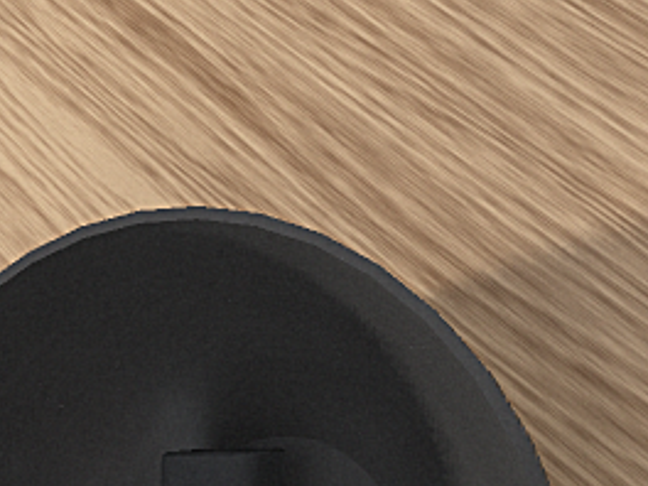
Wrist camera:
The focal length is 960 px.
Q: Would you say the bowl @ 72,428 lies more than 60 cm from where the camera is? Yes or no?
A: No
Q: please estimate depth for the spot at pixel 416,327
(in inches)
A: 9.0
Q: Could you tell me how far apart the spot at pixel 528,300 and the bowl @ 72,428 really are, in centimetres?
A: 13.4
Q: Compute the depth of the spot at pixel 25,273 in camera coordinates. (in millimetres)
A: 239
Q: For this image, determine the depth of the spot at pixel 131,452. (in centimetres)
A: 29.0
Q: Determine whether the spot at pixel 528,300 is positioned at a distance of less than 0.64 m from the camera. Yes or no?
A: Yes
